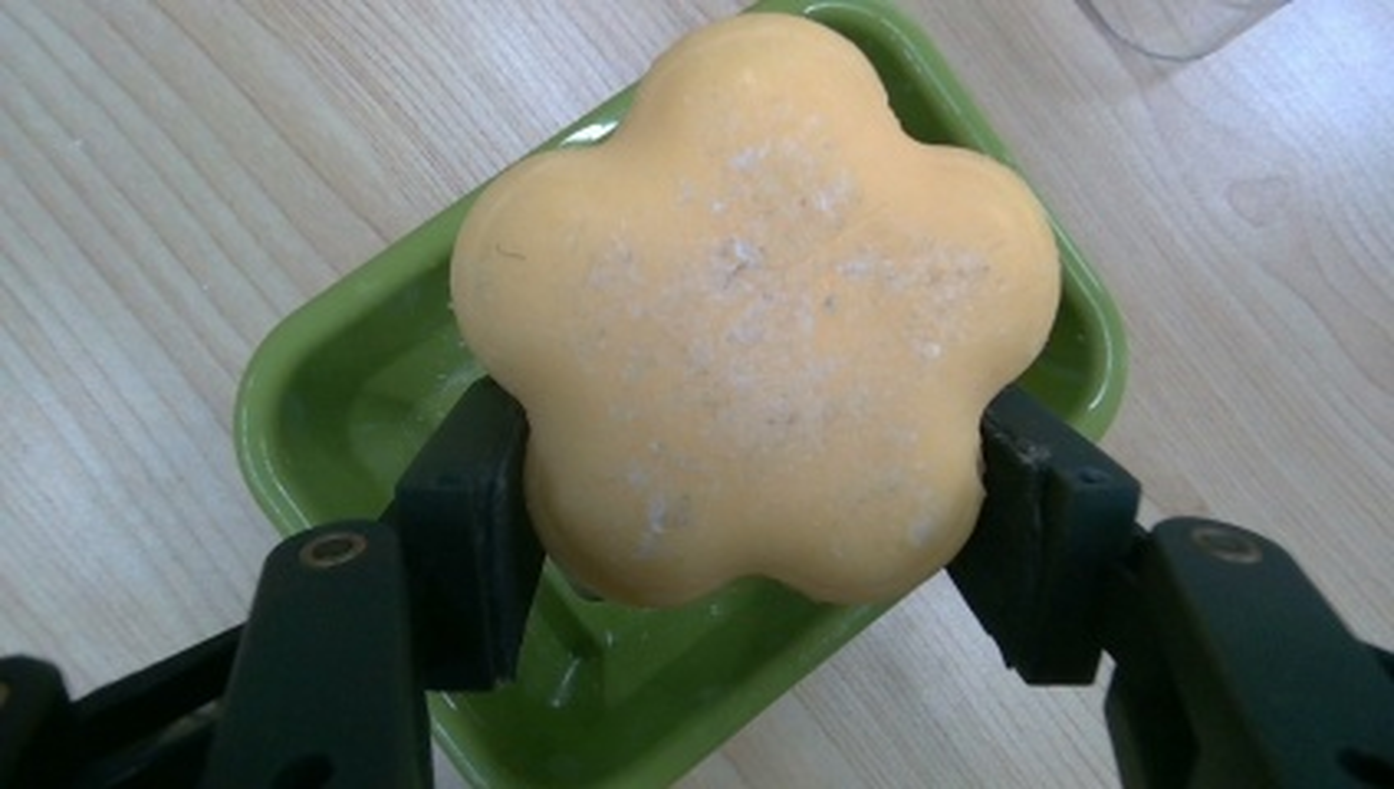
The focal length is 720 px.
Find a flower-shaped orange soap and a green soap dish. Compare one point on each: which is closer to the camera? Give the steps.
Flower-shaped orange soap: at (757, 310), depth ≈ 6.8 cm
Green soap dish: at (346, 396), depth ≈ 11.7 cm
Compare the depths: 6.8 < 11.7
Closer: flower-shaped orange soap
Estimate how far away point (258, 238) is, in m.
0.138
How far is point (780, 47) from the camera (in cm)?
6.8
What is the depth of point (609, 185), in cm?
6.8
